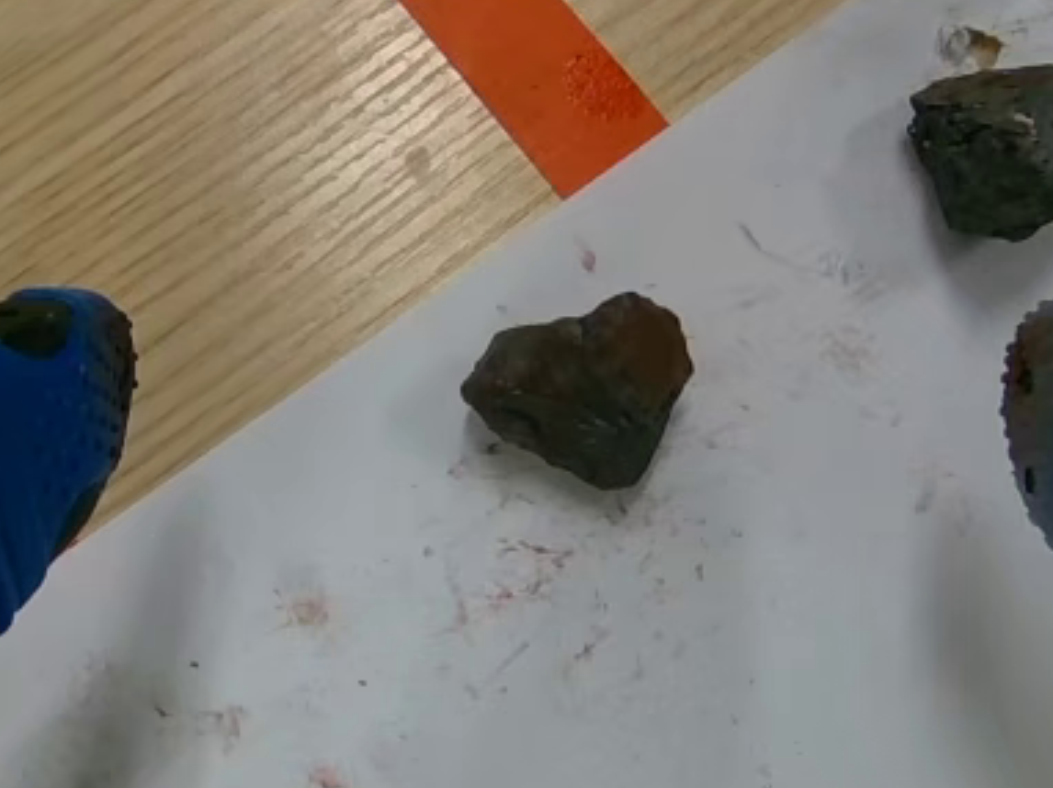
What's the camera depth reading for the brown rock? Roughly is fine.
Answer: 0.13m or so.
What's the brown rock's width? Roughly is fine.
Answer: About 0.02m.
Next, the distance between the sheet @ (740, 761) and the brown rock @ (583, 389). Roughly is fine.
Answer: The distance is about 0.05m.
